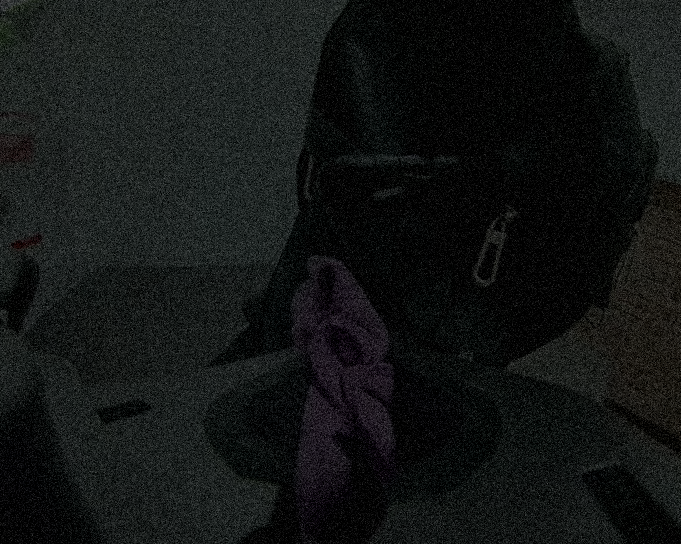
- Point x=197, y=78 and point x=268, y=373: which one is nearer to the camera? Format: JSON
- {"result": "point x=268, y=373"}
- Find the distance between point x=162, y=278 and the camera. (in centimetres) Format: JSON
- {"result_cm": 48.3}
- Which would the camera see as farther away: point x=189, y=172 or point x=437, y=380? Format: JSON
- {"result": "point x=189, y=172"}
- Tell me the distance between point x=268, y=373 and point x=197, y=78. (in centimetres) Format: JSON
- {"result_cm": 72.7}
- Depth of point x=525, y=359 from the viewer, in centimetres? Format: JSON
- {"result_cm": 32.5}
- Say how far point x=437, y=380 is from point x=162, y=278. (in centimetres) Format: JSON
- {"result_cm": 65.7}
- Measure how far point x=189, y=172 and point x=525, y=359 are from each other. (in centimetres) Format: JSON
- {"result_cm": 91.8}
